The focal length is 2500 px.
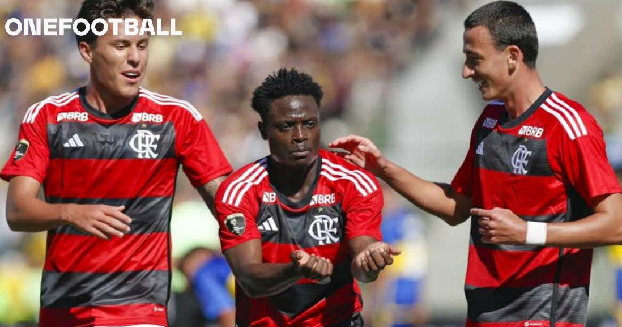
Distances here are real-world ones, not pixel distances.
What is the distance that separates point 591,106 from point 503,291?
792 inches

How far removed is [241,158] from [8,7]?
1294 cm

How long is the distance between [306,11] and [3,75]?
21.5ft

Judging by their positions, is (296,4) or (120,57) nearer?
(120,57)

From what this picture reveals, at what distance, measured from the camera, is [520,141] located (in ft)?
44.0

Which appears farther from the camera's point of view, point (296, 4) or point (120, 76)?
point (296, 4)

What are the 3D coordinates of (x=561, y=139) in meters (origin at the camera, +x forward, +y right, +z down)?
(13.05, 1.31, -0.12)

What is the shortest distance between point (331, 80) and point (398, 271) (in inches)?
210

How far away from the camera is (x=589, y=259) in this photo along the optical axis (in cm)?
1359

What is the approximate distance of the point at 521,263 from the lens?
43.9 ft

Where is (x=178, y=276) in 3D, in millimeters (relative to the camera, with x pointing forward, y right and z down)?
(21347, -1131, 964)

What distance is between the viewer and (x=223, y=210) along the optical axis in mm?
13743

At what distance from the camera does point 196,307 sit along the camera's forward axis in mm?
20800

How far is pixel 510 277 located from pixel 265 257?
54.0 inches

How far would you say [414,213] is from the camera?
109 feet

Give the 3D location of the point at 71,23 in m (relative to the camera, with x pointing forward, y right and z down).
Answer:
(42.82, -4.11, -2.40)

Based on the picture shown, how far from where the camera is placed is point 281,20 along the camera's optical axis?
3959 centimetres

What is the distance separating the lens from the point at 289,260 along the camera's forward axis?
535 inches

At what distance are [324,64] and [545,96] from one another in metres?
23.4

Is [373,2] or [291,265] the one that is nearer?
[291,265]

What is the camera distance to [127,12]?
14760 millimetres
